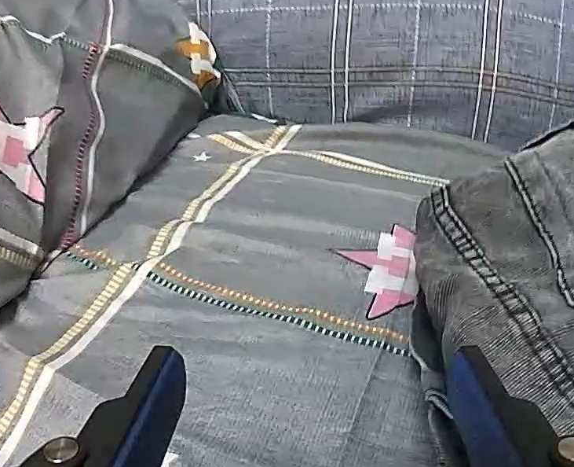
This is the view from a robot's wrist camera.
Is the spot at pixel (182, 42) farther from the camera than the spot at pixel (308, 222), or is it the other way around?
spot at pixel (182, 42)
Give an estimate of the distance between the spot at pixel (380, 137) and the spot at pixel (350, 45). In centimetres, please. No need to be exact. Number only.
10
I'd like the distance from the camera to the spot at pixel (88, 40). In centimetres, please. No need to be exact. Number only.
36
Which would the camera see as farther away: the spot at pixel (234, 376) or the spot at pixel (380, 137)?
spot at pixel (380, 137)
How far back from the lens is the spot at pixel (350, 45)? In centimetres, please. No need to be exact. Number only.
47
